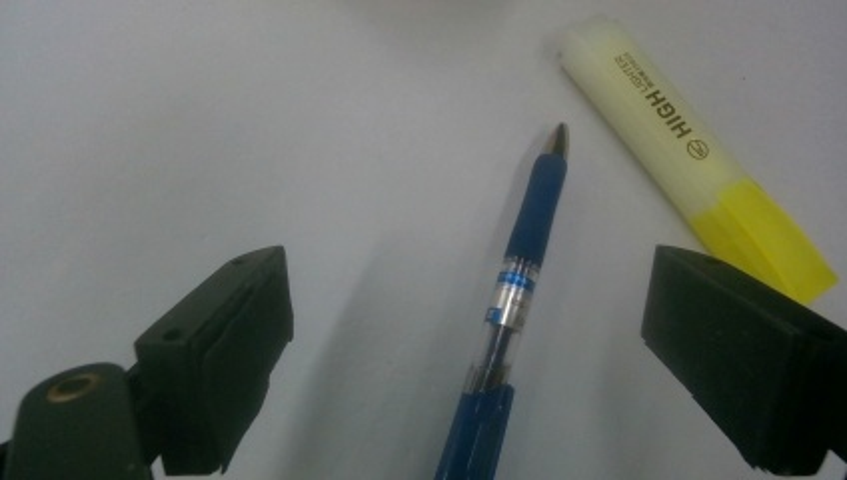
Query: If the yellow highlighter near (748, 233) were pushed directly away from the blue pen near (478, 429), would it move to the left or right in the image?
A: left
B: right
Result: B
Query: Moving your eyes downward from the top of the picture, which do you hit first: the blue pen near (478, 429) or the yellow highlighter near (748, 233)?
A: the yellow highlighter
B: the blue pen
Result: A
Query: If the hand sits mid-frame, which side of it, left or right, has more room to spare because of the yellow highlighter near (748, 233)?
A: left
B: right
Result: A
